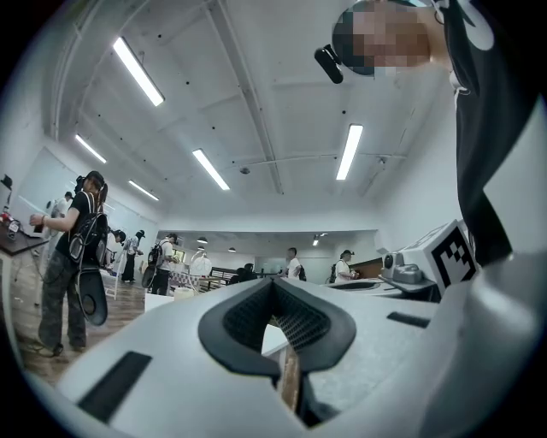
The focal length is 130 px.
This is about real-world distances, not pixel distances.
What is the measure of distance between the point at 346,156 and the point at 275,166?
1.60m

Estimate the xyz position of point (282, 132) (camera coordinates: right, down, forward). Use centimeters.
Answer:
(20.0, -165.8, 225.4)

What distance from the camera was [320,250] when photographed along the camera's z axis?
528.9 centimetres

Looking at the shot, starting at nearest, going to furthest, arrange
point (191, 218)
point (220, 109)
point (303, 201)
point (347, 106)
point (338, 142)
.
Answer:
point (347, 106) → point (220, 109) → point (338, 142) → point (303, 201) → point (191, 218)

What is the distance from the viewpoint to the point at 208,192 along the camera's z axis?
4.52m

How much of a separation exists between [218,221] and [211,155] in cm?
209.0

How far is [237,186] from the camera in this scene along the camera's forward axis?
160.49 inches

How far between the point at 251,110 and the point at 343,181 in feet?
9.06

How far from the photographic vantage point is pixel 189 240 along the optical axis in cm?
614.8

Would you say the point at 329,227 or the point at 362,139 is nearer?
the point at 362,139

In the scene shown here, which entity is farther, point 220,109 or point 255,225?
point 255,225

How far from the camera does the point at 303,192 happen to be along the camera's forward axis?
383.9 cm

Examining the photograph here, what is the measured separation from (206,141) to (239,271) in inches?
117.25

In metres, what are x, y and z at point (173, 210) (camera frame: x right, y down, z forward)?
(-4.304, -0.253, 4.787)

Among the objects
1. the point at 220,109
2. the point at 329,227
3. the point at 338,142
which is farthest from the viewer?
the point at 329,227

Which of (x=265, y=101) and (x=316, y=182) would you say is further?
(x=316, y=182)

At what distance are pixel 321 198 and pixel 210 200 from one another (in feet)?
12.64

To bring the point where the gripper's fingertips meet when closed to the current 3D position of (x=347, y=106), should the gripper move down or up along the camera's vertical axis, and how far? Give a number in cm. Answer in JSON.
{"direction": "up", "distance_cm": 191.0}

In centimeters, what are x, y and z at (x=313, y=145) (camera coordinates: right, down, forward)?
(86.6, -150.0, 245.6)

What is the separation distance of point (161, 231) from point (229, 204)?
3503 millimetres

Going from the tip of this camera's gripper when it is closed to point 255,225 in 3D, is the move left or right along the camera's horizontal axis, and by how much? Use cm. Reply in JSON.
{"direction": "left", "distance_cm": 48.7}

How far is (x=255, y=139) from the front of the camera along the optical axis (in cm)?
252.6

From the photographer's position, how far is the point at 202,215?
433.3cm

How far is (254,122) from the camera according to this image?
2021 millimetres

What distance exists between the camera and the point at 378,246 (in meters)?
2.92

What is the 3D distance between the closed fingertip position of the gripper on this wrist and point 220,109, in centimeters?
292.5

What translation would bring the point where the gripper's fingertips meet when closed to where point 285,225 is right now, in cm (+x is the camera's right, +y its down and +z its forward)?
(34.8, 19.0, 345.6)
